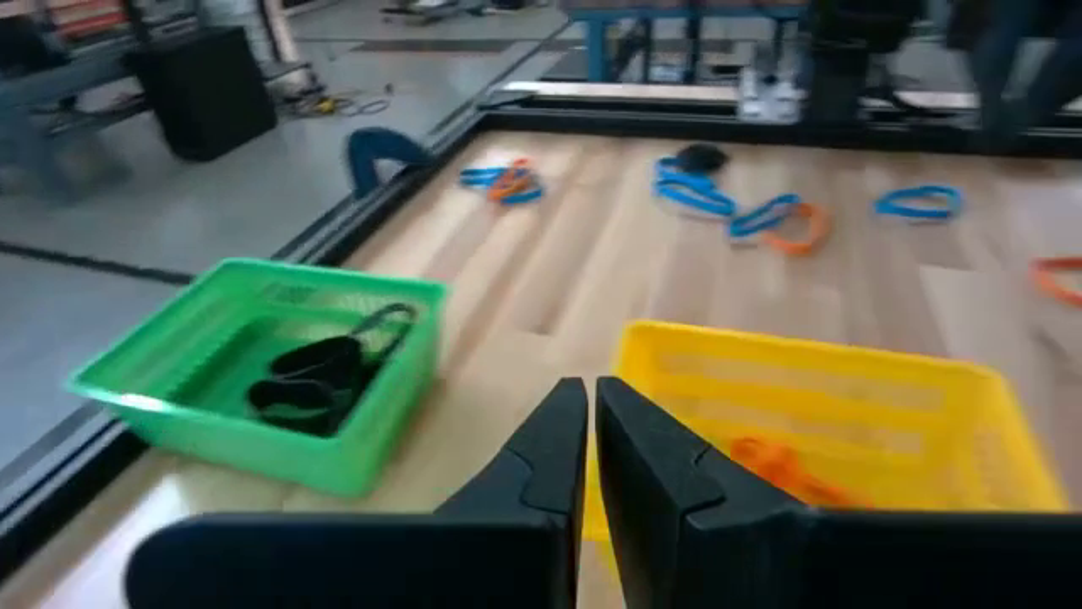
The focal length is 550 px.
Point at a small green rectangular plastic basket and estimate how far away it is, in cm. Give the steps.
Pixel: (174, 374)
Opposite edges: (229, 463), (283, 264)
Apparent span = √((283 - 229)² + (463 - 264)²) = 206 px
Physical span ≈ 11.4 cm
Depth = focal length · physical span / apparent span = 550 · 11.4 / 206 = 30.4 cm
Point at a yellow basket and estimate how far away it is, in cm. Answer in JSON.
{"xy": [903, 428], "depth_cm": 23.9}
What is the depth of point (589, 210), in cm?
46.5
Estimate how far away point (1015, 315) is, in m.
0.324
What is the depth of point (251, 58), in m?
3.270
